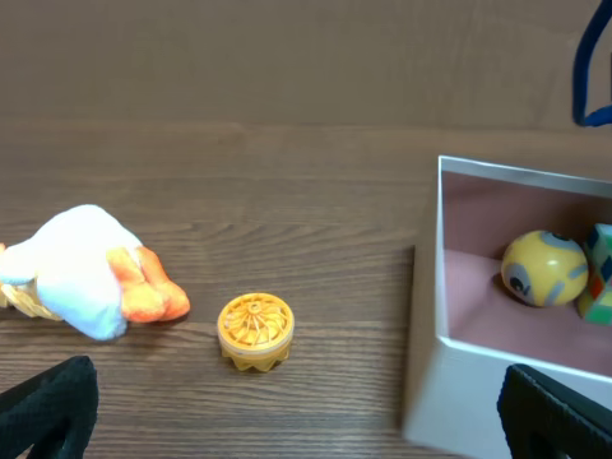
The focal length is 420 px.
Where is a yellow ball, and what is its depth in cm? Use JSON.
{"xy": [545, 267], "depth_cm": 29.8}
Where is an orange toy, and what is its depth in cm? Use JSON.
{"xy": [255, 320], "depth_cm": 27.7}
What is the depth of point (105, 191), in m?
0.438
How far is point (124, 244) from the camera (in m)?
0.277
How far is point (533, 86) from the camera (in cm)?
57.7
